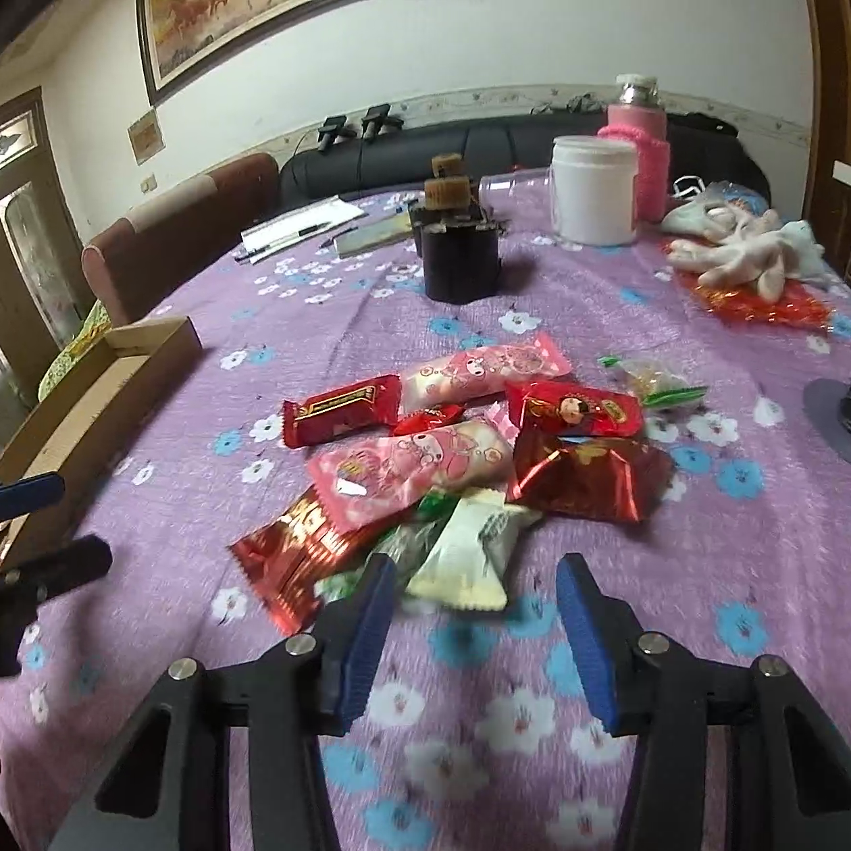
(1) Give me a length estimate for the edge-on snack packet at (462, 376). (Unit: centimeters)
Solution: 8.8
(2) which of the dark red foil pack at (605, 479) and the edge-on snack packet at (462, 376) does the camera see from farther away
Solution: edge-on snack packet
